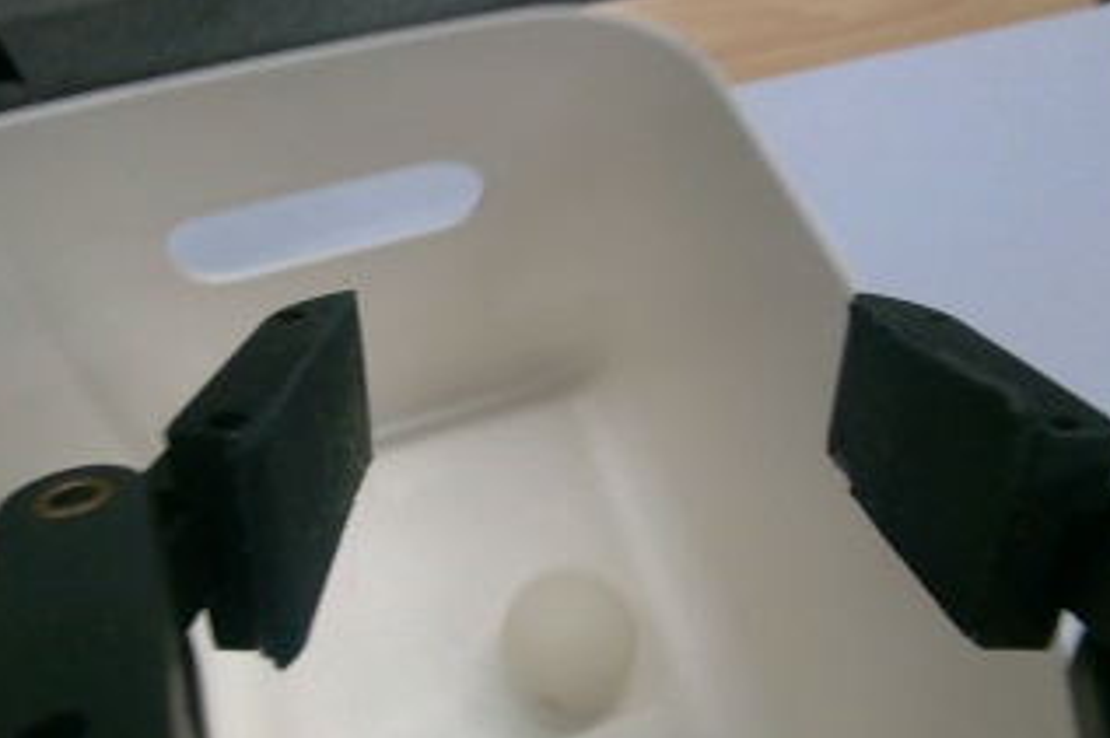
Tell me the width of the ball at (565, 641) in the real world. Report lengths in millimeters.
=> 44 millimeters
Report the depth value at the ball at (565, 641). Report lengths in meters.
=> 0.248 meters
